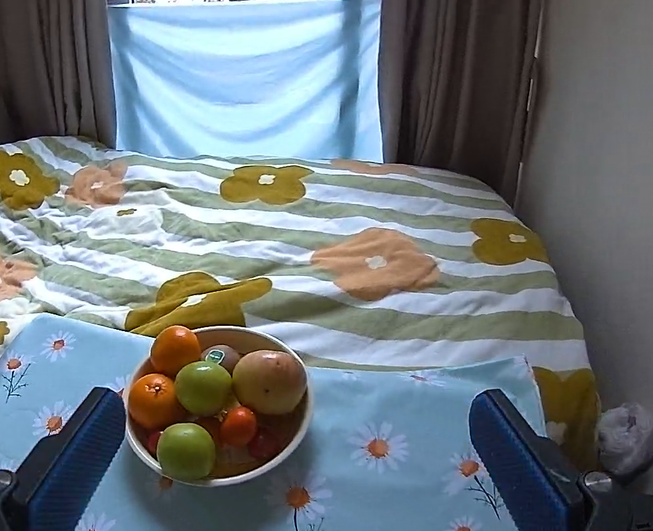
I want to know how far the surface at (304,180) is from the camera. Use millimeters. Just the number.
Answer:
1202
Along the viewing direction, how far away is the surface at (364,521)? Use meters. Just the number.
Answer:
0.318
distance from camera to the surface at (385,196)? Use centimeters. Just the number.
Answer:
117.0
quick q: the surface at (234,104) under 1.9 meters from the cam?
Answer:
yes
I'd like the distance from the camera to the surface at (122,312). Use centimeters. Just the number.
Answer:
78.0
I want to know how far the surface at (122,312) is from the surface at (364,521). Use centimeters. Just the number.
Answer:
66.9
